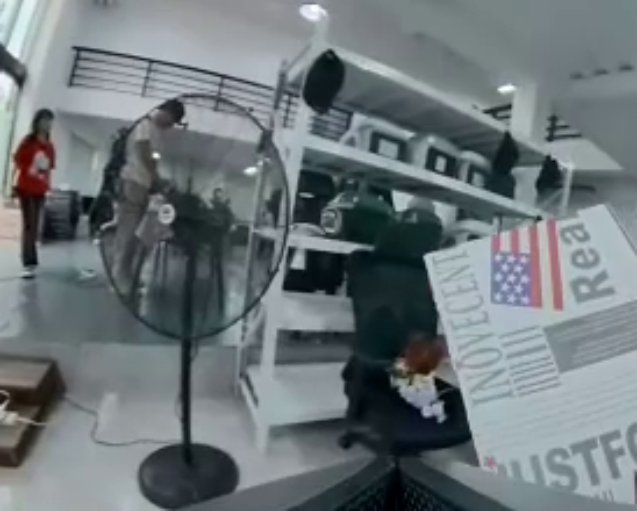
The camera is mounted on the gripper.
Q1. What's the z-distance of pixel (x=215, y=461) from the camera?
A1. The distance from the camera to pixel (x=215, y=461) is 1.44 m.

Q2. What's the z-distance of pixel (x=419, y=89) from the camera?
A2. The photo places pixel (x=419, y=89) at a depth of 1.65 m.

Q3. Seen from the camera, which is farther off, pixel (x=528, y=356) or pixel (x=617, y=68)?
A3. Out of pixel (x=528, y=356) and pixel (x=617, y=68), the one further from the camera is pixel (x=617, y=68).

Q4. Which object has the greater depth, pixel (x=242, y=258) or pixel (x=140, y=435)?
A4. When pixel (x=242, y=258) and pixel (x=140, y=435) are compared by camera distance, the farther is pixel (x=140, y=435).

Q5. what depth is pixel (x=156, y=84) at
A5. The photo places pixel (x=156, y=84) at a depth of 7.03 m.

